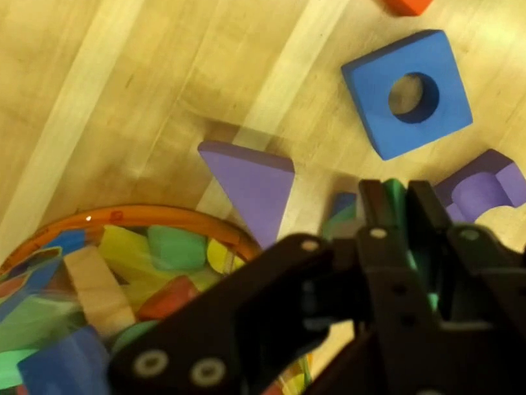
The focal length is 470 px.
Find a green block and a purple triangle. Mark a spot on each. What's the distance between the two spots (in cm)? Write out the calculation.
Green block: at (178, 247), depth ≈ 35.6 cm
Purple triangle: at (252, 173), depth ≈ 36.2 cm
Offset across the image ≈ 7.7 cm
Depth offset = 36.2 - 35.6 = 0.6 cm
Distance = √(offset across the image² + depth offset²) = √(7.7² + 0.6²) = 7.7 cm
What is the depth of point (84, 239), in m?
0.343
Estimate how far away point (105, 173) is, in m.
0.383
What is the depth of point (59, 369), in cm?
23.3
